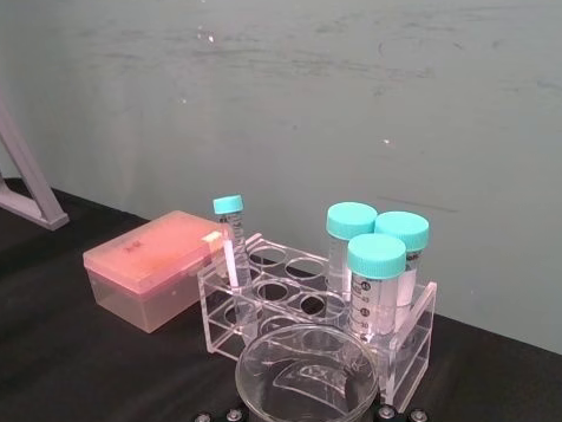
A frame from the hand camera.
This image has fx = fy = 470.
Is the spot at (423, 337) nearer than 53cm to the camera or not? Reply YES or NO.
YES.
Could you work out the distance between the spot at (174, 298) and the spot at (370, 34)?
Around 44.2cm.
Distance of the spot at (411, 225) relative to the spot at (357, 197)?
Around 45.4cm.
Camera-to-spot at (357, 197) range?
Around 74.4cm.
